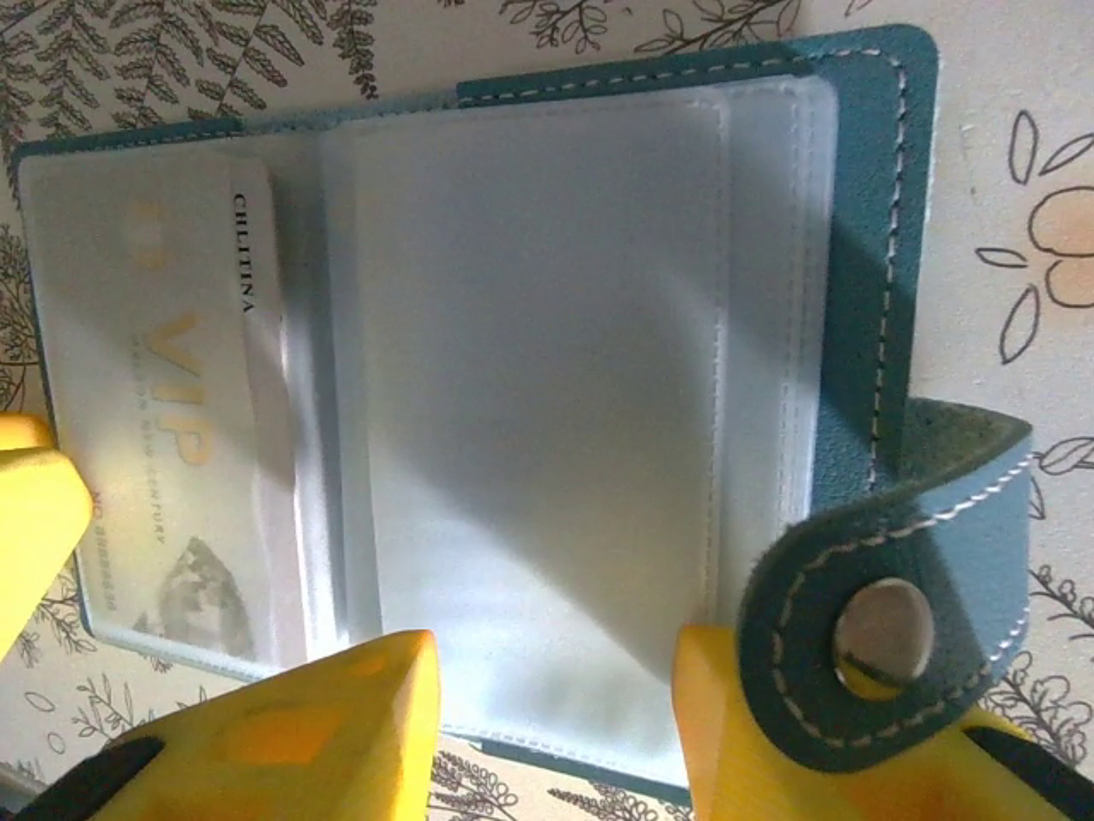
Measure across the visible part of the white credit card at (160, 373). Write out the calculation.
Real size ≈ 9.2 cm
Edge pixels: (142, 150), (185, 658)
Apparent size = √((185 − 142)² + (658 − 150)²) = 510 px
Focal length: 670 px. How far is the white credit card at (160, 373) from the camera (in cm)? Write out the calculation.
Distance from the camera = focal length × real size / apparent size = 670 × 9.2 / 510 = 12.1 cm
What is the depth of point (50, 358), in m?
0.127
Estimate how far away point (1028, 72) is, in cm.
7.2
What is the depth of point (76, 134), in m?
0.130
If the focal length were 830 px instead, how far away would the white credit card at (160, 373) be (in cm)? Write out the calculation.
Distance from the camera = focal length × real size / apparent size = 830 × 9.2 / 510 = 15.0 cm
